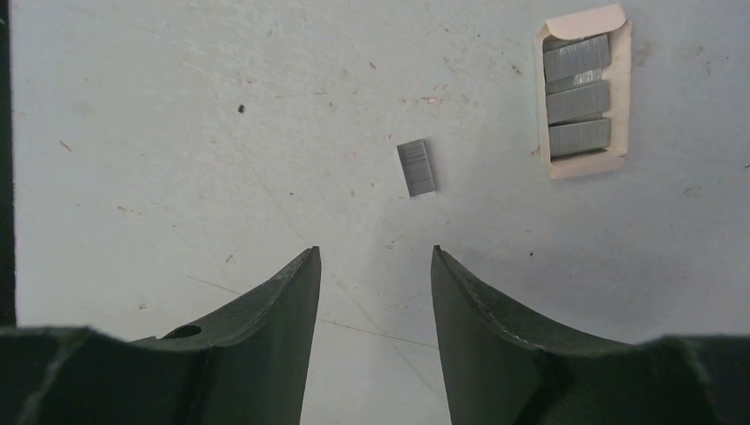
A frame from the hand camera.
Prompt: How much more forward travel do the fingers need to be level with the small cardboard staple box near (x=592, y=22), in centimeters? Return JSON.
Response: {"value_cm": 6.6}

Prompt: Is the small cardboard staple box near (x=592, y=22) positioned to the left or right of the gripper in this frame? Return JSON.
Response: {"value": "right"}

